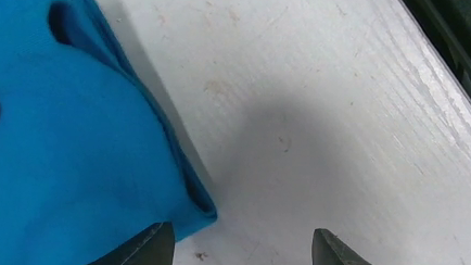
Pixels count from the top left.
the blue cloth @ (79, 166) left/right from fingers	6.6 centimetres to the left
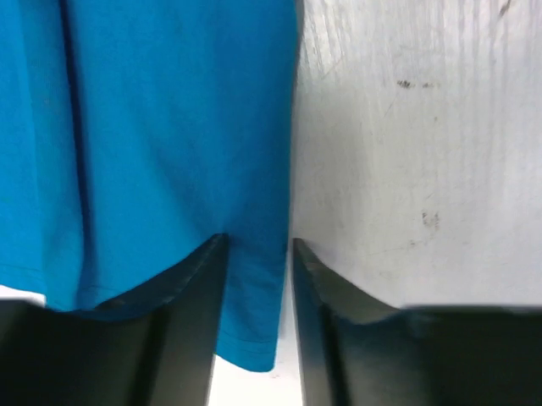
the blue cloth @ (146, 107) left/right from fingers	4.5 centimetres to the left
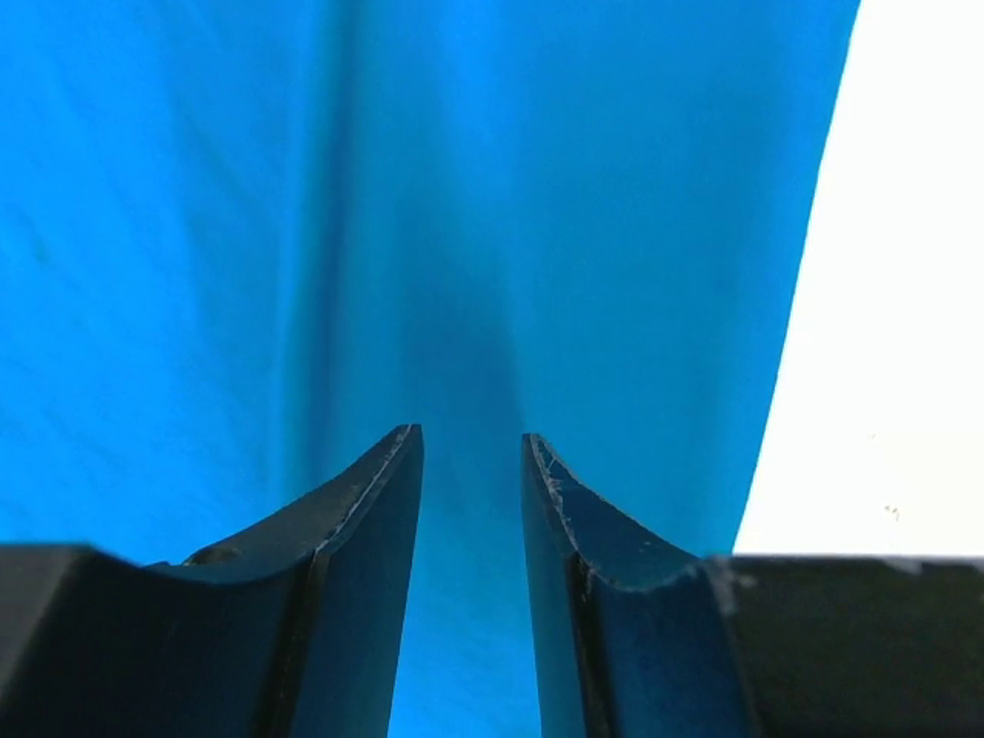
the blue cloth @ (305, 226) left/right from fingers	4.2 centimetres to the left
